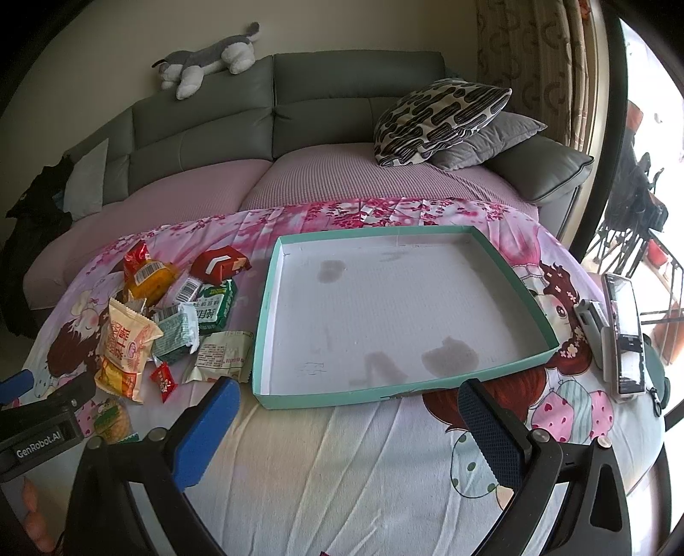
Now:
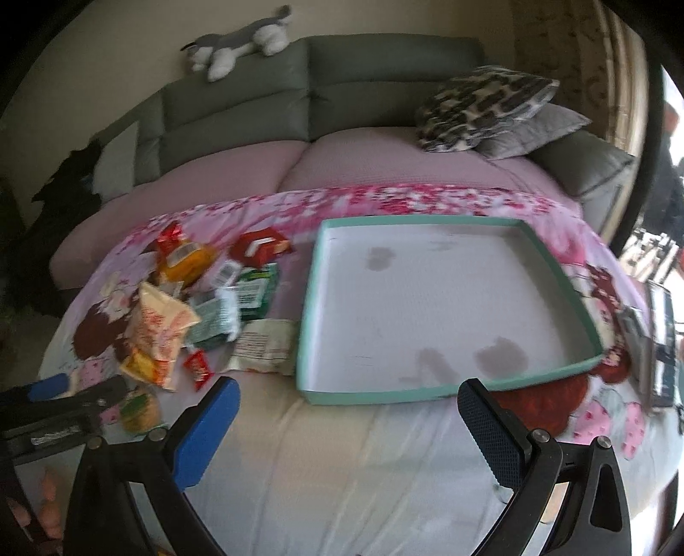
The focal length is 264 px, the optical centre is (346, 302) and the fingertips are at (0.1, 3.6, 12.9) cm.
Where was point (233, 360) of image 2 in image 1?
[195, 371]
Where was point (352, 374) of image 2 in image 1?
[305, 379]
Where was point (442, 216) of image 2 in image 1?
[394, 227]
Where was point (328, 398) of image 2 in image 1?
[281, 402]
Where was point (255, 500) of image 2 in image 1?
[222, 501]
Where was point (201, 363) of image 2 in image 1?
[166, 375]
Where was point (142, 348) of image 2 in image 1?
[111, 360]
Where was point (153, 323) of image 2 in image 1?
[121, 337]
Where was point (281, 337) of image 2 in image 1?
[238, 347]
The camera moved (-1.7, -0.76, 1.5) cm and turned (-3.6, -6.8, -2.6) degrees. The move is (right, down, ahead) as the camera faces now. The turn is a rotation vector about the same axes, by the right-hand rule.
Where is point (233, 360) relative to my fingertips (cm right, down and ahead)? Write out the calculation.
In image 1: (195, 371)
Lens distortion: too large to triangulate
Depth by eye ≈ 21.9 cm
Right of the camera ≈ -10.3 cm
Down from the camera ≈ 5.3 cm
From the fingertips = (right, down, depth) - fingertips = (-10.3, 5.3, 21.9) - (0.1, 3.6, 12.9) = (-10.4, 1.7, 9.0) cm
Between the fingers? no
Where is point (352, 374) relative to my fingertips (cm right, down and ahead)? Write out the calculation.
In image 1: (305, 379)
Lens distortion: too large to triangulate
Depth by eye ≈ 21.4 cm
Right of the camera ≈ 0.5 cm
Down from the camera ≈ 6.1 cm
From the fingertips = (right, down, depth) - fingertips = (0.5, 6.1, 21.4) - (0.1, 3.6, 12.9) = (0.4, 2.5, 8.5) cm
Between the fingers? no
